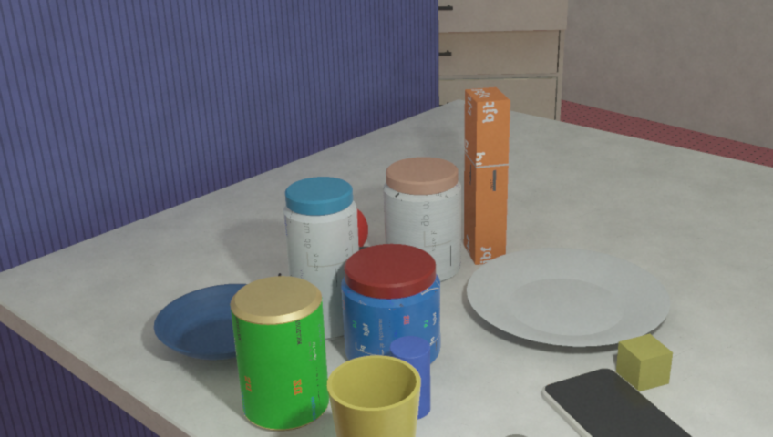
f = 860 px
Query: How far is the can near <281, 352> from me, looking through this camera? Give it in metres.
Result: 0.676m
Query: What's the range from the camera to the jar near <425, 209>? Give it in metres.
Result: 0.887m
Query: The plate near <568, 297> is how far from the camera? Give it in metres.
Result: 0.889m
Query: what is distance of the spot at <632, 87> to the camera
Give it in metres.
Result: 3.612m
Query: i need the depth for the spot at <420, 215>
Give it in metres.
Result: 0.889m
Query: distance camera the spot at <333, 364>
Give it in metres.
Result: 0.798m
